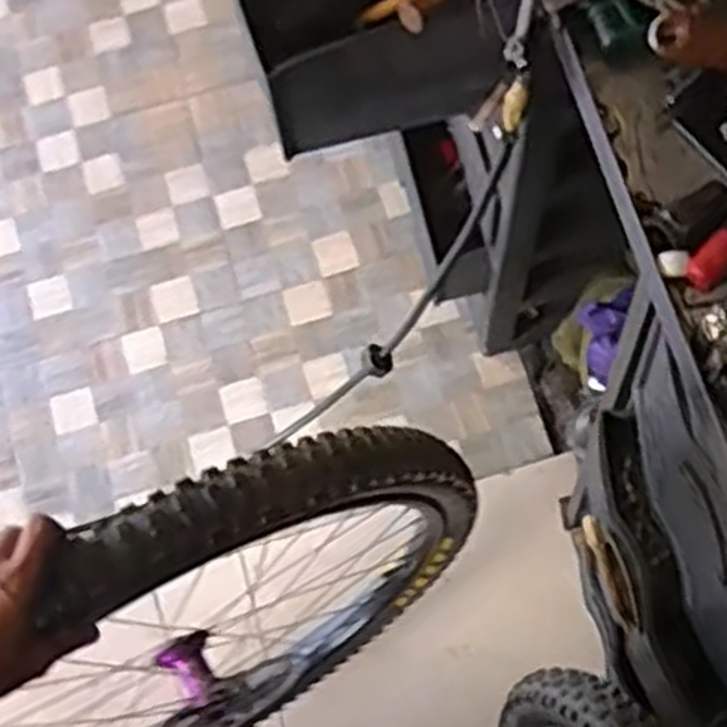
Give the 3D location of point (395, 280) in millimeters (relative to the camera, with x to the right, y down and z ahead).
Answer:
(56, -123, 1623)

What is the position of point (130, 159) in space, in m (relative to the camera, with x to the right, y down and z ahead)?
(-0.382, -0.329, 1.795)

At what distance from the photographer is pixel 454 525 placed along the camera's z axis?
43.10 inches

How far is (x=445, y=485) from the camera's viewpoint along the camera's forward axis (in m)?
0.927

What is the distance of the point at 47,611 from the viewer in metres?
0.701

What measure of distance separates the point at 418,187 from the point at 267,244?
302 mm

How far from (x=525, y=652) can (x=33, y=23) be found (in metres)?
1.389

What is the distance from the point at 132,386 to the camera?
64.39 inches

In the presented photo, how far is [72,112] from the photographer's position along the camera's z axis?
183.6 centimetres

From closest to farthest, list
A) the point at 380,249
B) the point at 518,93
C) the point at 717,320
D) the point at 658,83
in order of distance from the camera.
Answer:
the point at 717,320
the point at 658,83
the point at 518,93
the point at 380,249

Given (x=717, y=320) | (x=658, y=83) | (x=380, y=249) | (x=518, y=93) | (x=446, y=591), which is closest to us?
(x=717, y=320)

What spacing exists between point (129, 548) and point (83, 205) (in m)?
1.167

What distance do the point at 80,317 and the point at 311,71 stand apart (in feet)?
2.863

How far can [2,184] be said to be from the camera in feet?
5.890

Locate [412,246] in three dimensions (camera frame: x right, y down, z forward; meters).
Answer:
(0.082, -0.178, 1.635)

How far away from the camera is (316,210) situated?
172.9 centimetres

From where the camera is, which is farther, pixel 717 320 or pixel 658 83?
pixel 658 83

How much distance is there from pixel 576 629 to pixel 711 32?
2.965 ft

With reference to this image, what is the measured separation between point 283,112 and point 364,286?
0.685 metres

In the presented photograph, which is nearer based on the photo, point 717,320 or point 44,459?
point 717,320

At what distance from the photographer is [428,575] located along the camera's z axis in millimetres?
1184

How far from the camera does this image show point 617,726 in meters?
0.828
